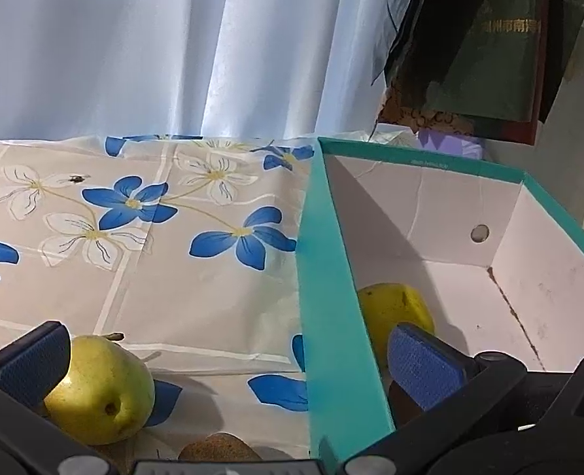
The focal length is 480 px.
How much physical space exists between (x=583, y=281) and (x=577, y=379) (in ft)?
0.98

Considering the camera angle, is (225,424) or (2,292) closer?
(225,424)

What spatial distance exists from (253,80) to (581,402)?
59.2cm

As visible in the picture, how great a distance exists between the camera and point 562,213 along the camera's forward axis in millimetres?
361

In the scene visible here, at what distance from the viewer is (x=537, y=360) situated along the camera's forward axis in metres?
0.36

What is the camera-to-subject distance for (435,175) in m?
0.42

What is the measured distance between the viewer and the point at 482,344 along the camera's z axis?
0.38 m

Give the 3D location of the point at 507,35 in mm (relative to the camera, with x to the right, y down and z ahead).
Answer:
(189, -167, 362)

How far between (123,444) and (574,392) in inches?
9.45

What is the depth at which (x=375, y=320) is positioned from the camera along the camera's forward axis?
309 mm

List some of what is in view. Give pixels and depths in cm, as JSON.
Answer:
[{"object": "kiwi", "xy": [219, 449], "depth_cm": 22.6}, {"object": "pear", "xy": [101, 397], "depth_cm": 21.7}, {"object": "yellow fruit", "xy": [392, 309], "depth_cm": 30.9}]

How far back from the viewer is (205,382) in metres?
0.30

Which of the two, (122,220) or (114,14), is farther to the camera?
(114,14)

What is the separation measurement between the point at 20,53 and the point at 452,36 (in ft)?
1.59

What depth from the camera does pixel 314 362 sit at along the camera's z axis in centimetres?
29.8

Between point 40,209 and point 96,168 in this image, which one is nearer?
point 40,209

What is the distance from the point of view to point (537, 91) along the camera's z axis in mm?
374

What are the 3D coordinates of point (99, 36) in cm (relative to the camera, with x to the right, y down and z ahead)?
(-22.9, -24.4, 52.5)
